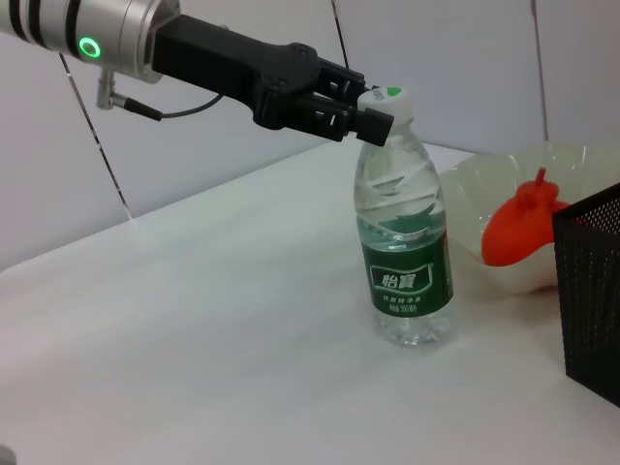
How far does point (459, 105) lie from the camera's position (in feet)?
2.473

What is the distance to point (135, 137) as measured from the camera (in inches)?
33.69

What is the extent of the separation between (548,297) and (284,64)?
0.857ft

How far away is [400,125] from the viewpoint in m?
0.367

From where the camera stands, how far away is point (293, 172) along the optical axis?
882 mm

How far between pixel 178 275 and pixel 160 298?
0.047 metres

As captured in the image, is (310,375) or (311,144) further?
(311,144)

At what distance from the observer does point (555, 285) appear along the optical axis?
439mm

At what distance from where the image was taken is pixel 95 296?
2.155 ft

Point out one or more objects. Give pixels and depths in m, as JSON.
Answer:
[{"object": "orange", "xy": [518, 228], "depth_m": 0.447}, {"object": "bottle", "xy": [407, 263], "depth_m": 0.394}]

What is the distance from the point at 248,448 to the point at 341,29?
0.724 meters

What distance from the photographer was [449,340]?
42.8 cm

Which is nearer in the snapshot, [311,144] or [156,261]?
[156,261]

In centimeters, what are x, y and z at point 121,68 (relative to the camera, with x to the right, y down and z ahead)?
(-11.8, -10.0, 35.8)

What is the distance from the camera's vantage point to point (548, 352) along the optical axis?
391 millimetres

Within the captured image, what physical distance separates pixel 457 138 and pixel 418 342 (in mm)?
431

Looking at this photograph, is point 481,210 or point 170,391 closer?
point 170,391

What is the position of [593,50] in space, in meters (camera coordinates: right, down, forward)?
(0.258, -0.171, 0.552)
